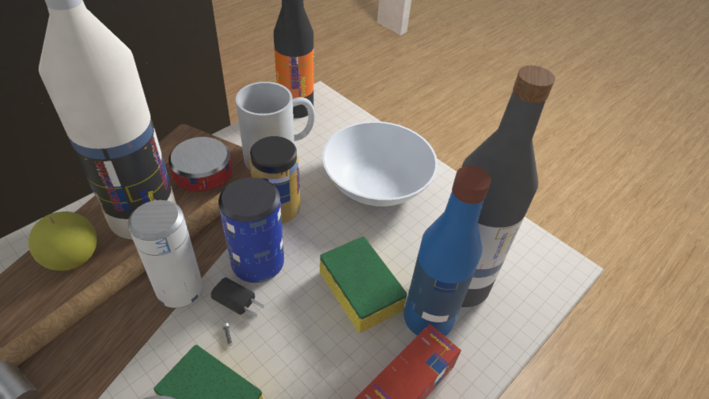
Relative to the camera, the can at pixel column 166, row 252 sits at a depth of 52cm.
The distance between the lens and the sponge at pixel column 362, row 283 is 59cm.
Judging by eye, the jar at pixel column 278, row 170 is 61cm from the camera.
